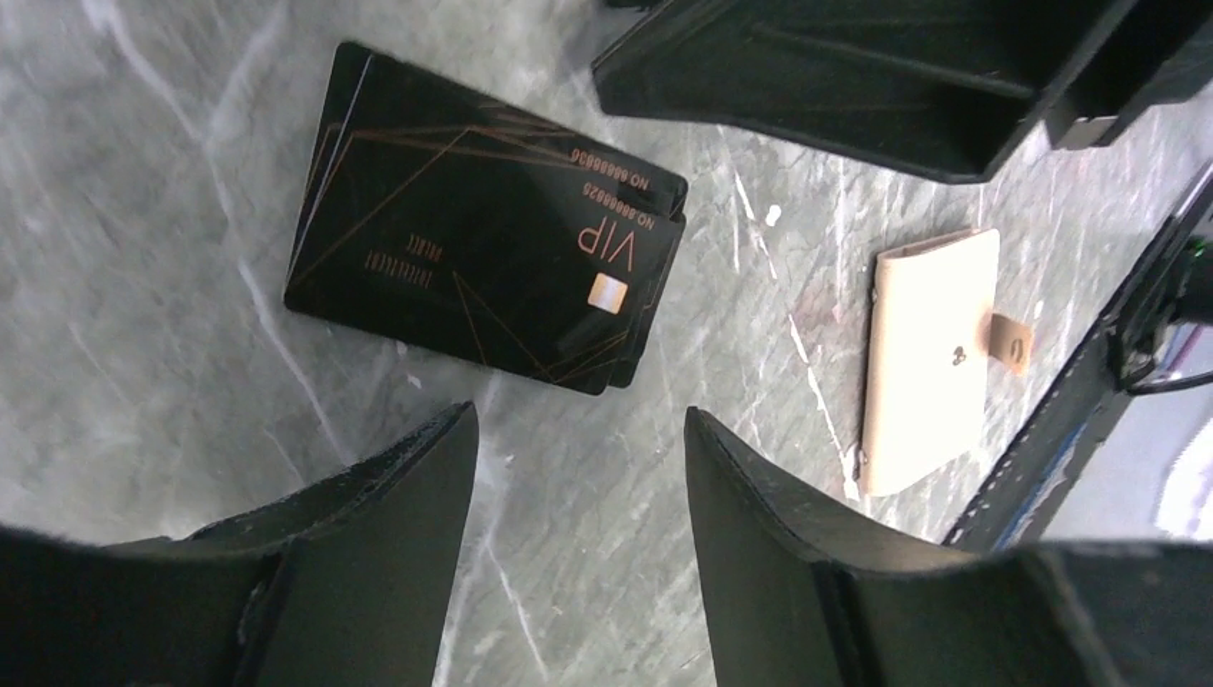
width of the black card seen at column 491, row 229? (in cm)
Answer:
About 5.9 cm across.
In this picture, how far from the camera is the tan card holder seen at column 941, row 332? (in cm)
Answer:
25.4 cm or so.
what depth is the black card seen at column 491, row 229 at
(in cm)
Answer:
Roughly 14.4 cm.
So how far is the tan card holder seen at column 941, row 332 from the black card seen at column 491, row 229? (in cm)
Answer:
Straight line: 20.0 cm.
